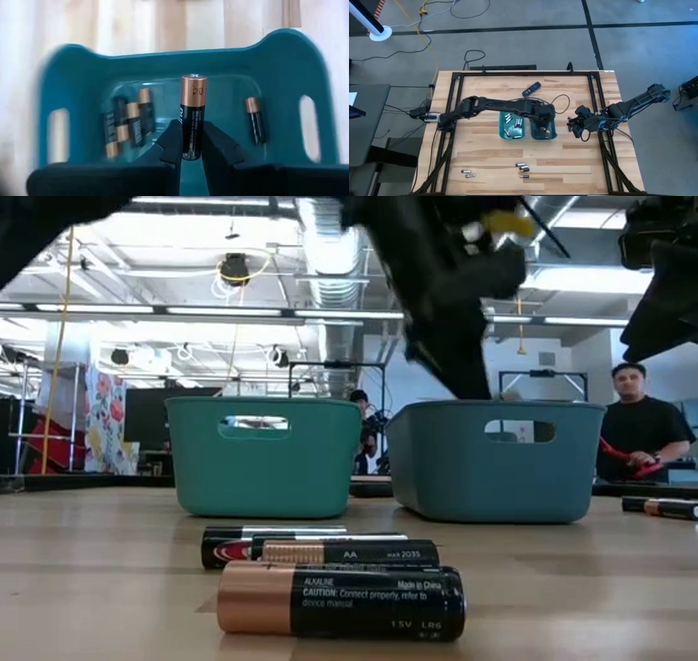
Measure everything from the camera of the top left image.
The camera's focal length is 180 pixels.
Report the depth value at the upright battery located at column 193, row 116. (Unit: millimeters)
94 mm

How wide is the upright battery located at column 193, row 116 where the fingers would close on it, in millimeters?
13 mm

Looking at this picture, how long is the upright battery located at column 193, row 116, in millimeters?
47 mm

